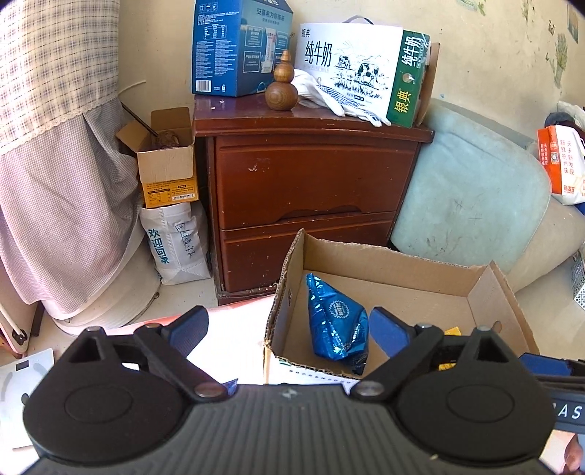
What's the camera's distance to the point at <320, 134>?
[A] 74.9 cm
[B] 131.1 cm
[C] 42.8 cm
[C] 42.8 cm

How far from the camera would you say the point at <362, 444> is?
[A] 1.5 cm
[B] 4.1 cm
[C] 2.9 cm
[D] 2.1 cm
[B] 4.1 cm

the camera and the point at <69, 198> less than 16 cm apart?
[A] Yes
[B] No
[B] No

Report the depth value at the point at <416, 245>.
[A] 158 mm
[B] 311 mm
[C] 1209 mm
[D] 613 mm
[D] 613 mm

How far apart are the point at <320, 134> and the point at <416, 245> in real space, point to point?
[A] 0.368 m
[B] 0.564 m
[A] 0.368 m

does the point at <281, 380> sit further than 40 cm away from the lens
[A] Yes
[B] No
[B] No

